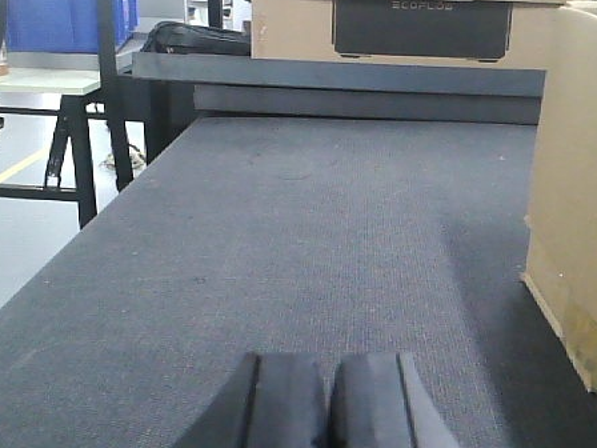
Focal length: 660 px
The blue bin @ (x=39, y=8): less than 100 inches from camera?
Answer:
Yes.
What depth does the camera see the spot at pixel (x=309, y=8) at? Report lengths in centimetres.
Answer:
~90.4 centimetres.
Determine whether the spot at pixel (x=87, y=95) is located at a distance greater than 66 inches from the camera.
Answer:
No.
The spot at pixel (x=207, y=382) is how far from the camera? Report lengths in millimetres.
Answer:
~376 millimetres.
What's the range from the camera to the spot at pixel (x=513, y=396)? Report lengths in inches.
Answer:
~14.5 inches.
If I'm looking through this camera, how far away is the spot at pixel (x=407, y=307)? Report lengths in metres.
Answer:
~0.457 metres.
